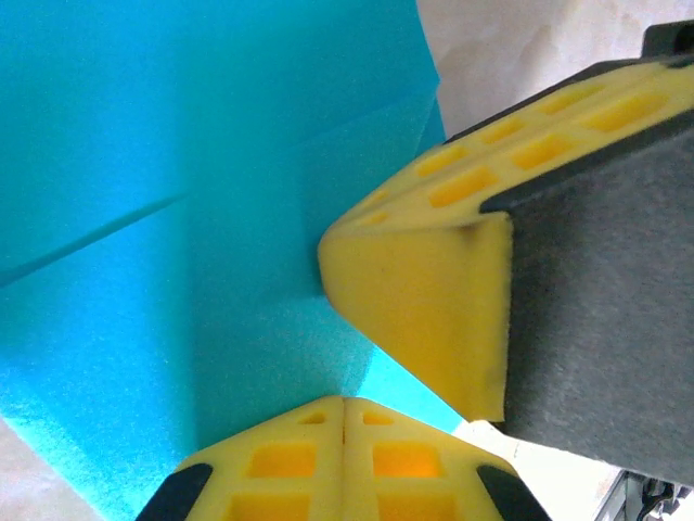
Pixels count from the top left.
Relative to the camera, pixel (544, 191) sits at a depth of 4.7 cm.
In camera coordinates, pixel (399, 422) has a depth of 7.8 cm.
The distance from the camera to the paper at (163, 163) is 6.2 cm.
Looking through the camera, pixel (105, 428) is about 6.4 cm away.
